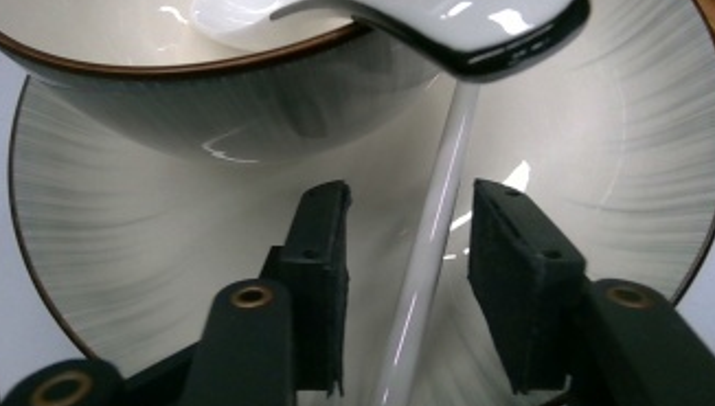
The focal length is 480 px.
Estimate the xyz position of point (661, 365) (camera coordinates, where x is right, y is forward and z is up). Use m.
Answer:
(0.034, 0.053, -0.018)

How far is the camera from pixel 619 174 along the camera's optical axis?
122mm

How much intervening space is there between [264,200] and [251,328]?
0.078 meters

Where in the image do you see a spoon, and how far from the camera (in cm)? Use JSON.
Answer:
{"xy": [444, 5], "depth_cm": 5.1}

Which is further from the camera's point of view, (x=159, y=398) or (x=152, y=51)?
(x=152, y=51)

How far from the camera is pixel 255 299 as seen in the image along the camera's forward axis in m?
0.068

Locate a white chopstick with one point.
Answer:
[426,260]

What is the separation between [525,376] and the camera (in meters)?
0.073

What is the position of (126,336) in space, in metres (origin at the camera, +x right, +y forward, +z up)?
(-0.052, 0.107, -0.030)

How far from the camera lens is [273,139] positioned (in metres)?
0.089

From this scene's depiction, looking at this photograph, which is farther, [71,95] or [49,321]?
[49,321]

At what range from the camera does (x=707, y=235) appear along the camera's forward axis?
0.310ft

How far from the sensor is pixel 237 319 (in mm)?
62

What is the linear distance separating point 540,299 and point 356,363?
0.056 m

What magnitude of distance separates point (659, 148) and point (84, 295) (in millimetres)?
142

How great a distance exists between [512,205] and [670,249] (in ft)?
0.136

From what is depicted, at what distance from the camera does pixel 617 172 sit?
0.403 feet

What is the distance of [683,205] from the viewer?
10.3 cm
